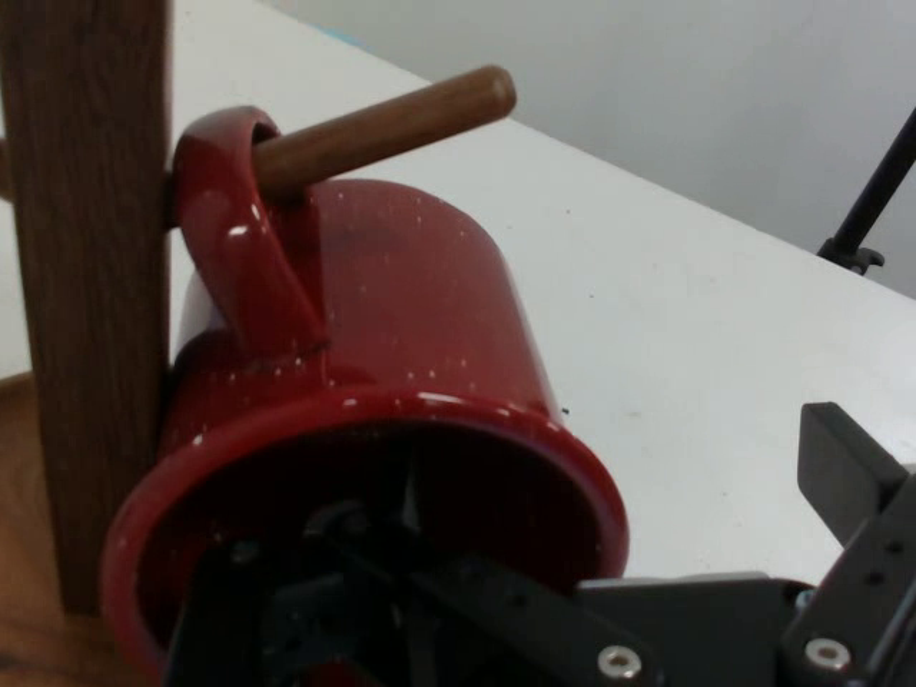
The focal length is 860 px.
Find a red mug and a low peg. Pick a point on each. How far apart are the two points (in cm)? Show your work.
Red mug: at (415, 315), depth ≈ 16.2 cm
Low peg: at (388, 122), depth ≈ 14.8 cm
Gap in the image plane ≈ 3.3 cm
Depth gap = 16.2 - 14.8 = 1.4 cm
Total distance = sqrt(gap in the image plane^2 + depth gap^2) = sqrt(3.3^2 + 1.4^2) = 3.6 cm
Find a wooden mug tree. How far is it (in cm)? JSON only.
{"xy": [86, 285], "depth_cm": 15.1}
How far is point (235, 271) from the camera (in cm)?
14.5
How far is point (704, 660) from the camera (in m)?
0.099
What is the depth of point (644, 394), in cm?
36.1
